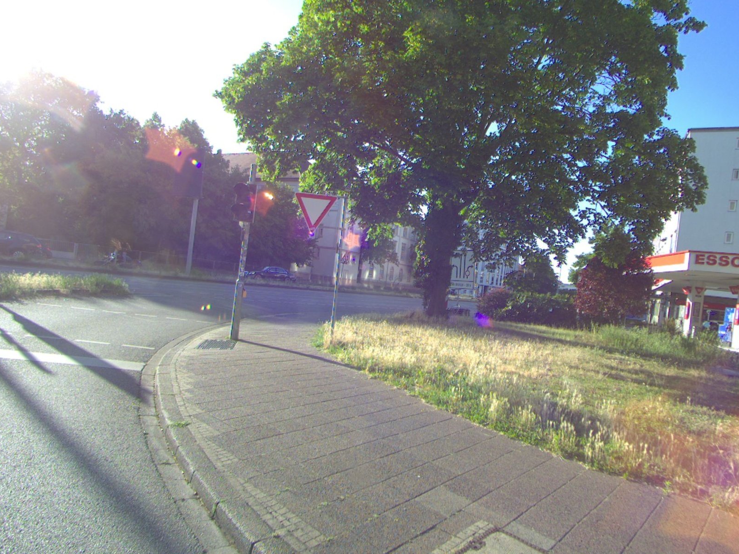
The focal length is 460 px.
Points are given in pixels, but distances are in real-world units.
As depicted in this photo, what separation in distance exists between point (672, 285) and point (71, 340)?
3759cm

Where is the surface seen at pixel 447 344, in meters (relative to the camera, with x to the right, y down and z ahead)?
(1.71, 1.42, 9.84)

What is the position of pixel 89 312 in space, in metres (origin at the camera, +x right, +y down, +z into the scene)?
(-6.67, 0.82, 11.30)

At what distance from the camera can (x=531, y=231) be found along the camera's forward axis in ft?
35.8

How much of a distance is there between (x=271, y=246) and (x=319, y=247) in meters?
16.2

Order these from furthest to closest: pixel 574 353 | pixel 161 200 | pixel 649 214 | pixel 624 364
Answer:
1. pixel 161 200
2. pixel 649 214
3. pixel 574 353
4. pixel 624 364

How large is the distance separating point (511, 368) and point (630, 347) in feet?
27.5

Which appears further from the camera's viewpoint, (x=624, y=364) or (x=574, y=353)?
(x=574, y=353)

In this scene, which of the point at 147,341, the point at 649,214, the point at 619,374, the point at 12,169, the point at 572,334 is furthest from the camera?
the point at 12,169

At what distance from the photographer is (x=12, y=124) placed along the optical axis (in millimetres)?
52691

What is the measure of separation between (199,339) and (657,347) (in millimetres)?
12292

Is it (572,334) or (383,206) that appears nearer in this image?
(383,206)

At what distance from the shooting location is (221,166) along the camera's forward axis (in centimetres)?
5154

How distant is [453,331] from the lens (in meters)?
12.8

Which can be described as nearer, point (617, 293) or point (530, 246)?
point (530, 246)

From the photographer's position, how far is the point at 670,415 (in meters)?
5.20

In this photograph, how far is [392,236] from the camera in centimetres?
1426

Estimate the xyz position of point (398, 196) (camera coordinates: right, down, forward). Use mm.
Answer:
(671, -1751, 10334)

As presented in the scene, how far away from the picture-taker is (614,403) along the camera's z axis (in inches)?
210

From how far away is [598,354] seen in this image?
36.8 ft

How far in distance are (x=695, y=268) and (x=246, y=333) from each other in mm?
21281

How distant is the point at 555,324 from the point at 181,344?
16.6 meters

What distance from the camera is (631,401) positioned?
5.90 meters
